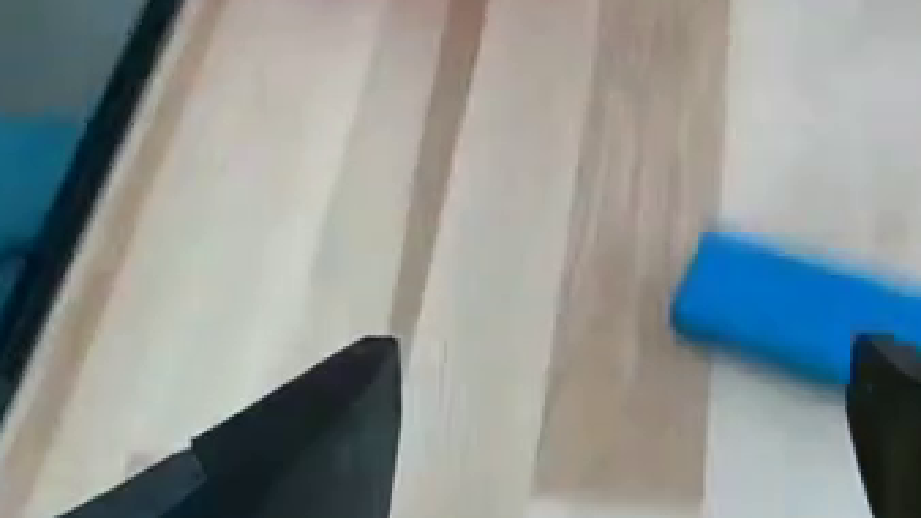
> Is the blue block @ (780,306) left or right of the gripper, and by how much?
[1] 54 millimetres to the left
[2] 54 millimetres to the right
[2]
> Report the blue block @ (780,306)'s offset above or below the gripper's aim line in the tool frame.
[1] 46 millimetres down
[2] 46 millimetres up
[1]
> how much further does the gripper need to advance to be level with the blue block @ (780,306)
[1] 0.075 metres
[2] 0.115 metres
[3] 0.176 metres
[2]
